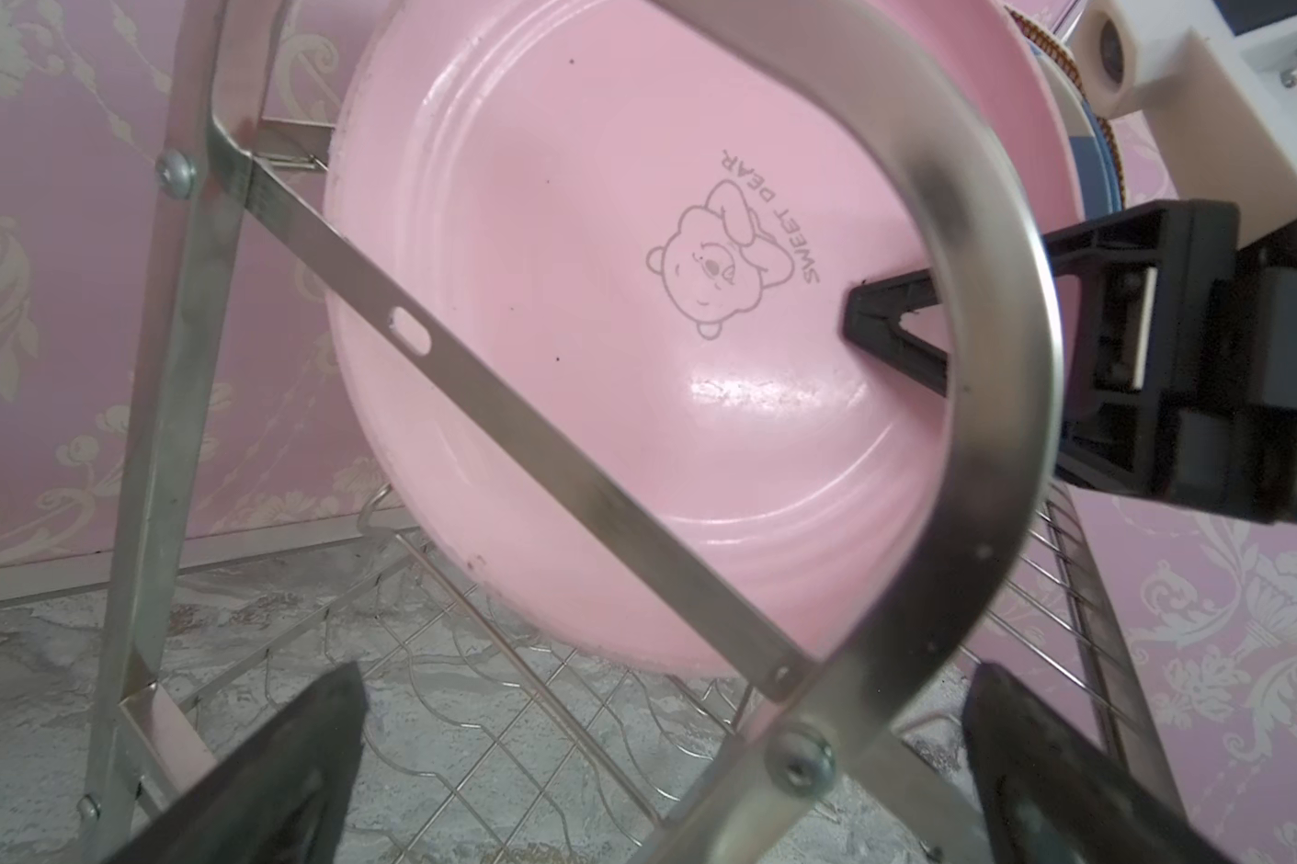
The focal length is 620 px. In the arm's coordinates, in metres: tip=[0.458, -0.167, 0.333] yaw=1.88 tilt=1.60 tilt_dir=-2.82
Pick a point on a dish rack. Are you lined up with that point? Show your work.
Dish rack: at (758, 755)
Where the gripper would land, going straight down: (658, 701)
Offset right in the picture ≈ 0.018 m
Offset up in the picture ≈ -0.002 m
Picture right, in the arm's axes = (cos(yaw), sin(yaw)) = (cos(1.88), sin(1.88)) = (-0.304, 0.953)
Picture up, in the arm's axes = (-sin(yaw), cos(yaw)) = (-0.953, -0.304)
Move = offset right * picture right + offset up * picture up = 0.018 * (-0.304, 0.953) + (-0.002) * (-0.953, -0.304) = (-0.004, 0.018) m
New position = tip + move = (0.458, -0.167) + (-0.004, 0.018) = (0.454, -0.149) m
Distance to move = sqrt((-0.004)^2 + 0.018^2) = 0.018 m
Lined up (within 0.02 m)? 0.018 < 0.02, so yes
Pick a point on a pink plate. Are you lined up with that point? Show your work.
Pink plate: at (630, 219)
Where the gripper would land, going straight down: (658, 701)
Offset right in the picture ≈ -0.025 m
Offset up in the picture ≈ 0.123 m
Picture right, in the arm's axes = (cos(yaw), sin(yaw)) = (cos(1.88), sin(1.88)) = (-0.304, 0.953)
Picture up, in the arm's axes = (-sin(yaw), cos(yaw)) = (-0.953, -0.304)
Move = offset right * picture right + offset up * picture up = -0.025 * (-0.304, 0.953) + 0.123 * (-0.953, -0.304) = (-0.110, -0.061) m
New position = tip + move = (0.458, -0.167) + (-0.110, -0.061) = (0.348, -0.228) m
Distance to move = sqrt((-0.110)^2 + (-0.061)^2) = 0.126 m
Lined up (within 0.02 m)? 0.126 >= 0.02, so no
